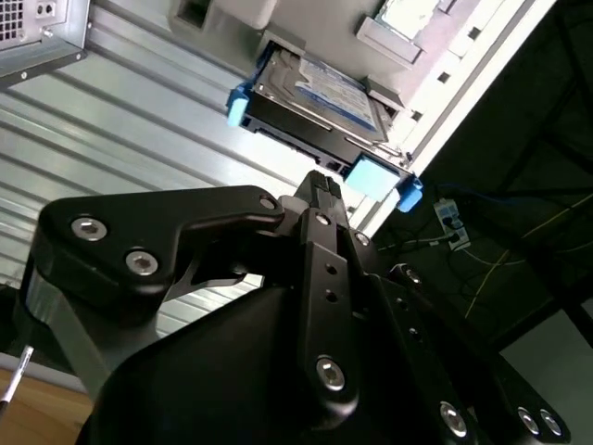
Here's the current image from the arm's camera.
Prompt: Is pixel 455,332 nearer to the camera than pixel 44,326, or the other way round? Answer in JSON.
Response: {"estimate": "pixel 44,326"}

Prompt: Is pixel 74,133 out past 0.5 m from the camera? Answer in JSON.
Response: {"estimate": false}

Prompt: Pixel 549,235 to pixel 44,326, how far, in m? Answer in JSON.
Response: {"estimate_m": 1.645}

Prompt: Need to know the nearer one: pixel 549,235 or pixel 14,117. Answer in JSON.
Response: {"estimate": "pixel 14,117"}

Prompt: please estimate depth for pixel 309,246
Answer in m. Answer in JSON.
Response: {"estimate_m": 0.101}

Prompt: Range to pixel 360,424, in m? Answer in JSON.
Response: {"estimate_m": 0.066}

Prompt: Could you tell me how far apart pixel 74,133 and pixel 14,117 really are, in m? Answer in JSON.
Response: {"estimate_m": 0.060}

